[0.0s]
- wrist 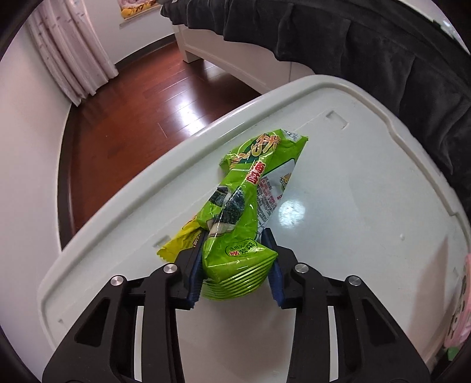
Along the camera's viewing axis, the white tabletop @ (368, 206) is 0.142 meters out.
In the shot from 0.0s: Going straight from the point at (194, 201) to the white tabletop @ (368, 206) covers 0.166 meters.
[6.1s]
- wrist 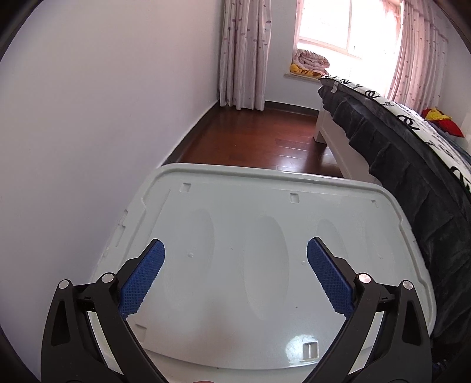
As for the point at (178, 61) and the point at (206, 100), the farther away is the point at (206, 100).
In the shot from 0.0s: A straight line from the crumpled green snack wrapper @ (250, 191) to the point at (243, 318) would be 0.102 meters long.
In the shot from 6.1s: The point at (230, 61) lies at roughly 1.461 meters from the camera.
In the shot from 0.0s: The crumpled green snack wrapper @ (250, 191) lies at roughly 0.102 meters from the camera.
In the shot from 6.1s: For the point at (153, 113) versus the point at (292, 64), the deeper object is the point at (292, 64).
